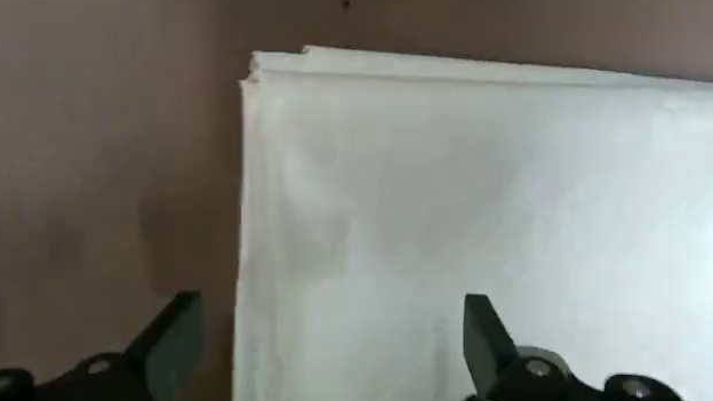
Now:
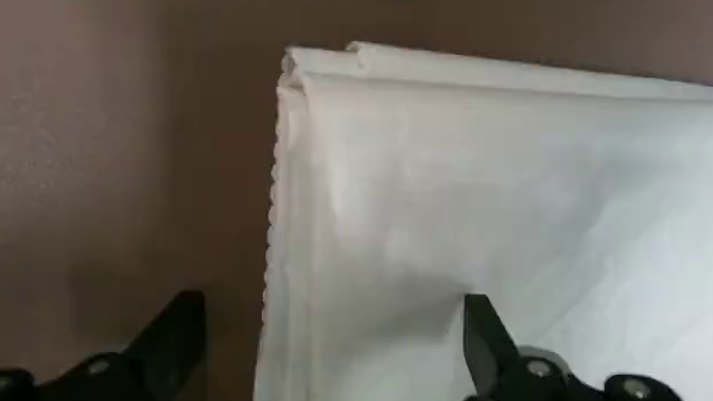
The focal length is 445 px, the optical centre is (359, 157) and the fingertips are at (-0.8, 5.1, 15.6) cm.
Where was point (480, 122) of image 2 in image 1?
[413, 108]
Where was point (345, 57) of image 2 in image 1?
[297, 57]
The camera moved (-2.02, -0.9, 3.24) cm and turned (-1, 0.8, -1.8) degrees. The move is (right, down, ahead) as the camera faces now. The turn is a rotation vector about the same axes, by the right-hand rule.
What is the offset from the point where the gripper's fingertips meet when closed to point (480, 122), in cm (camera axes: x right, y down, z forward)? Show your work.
Match in image 1: (413, 108)
Lens distortion: small
Without the rotation = (413, 108) rotated by (1, -0.8, 1.8) degrees = (408, 102)
Parallax in x = 408 - 480 = -72 px
Pixels from centre = 408 - 359 = 49 px
Depth = (focal length * move right - pixels from centre * move ahead) / parallax = (445 * (-2.02) - 49 * 3.24) / (-72) = (-898.9 - 158.76) / (-72) = -1057.66 / (-72) = 14.7 cm
Right of the camera = (x - centre x) * depth / focal length = (480 - 359) * 14.7 / 445 = 4.0 cm
Down from the camera = (y - centre y) * depth / focal length = (122 - 157) * 14.7 / 445 = -1.2 cm
Offset = (right, down, depth) - fingertips = (4.0, -1.2, 14.7) - (-0.8, 5.1, 15.6) = (4.8, -6.3, -0.9) cm
Between the fingers? no
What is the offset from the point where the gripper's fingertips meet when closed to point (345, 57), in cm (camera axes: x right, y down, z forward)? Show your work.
Match in image 1: (297, 57)
Lens distortion: small
Without the rotation = (297, 57) rotated by (1, -0.8, 1.8) degrees = (294, 47)
Parallax in x = 294 - 345 = -51 px
Pixels from centre = 294 - 359 = -65 px
Depth = (focal length * move right - pixels from centre * move ahead) / parallax = (445 * (-2.02) - (-65) * 3.24) / (-51) = (-898.9 - (-210.6)) / (-51) = -688.3 / (-51) = 13.5 cm
Right of the camera = (x - centre x) * depth / focal length = (345 - 359) * 13.5 / 445 = -0.4 cm
Down from the camera = (y - centre y) * depth / focal length = (57 - 157) * 13.5 / 445 = -3.0 cm
Offset = (right, down, depth) - fingertips = (-0.4, -3.0, 13.5) - (-0.8, 5.1, 15.6) = (0.4, -8.1, -2.1) cm
Between the fingers? no
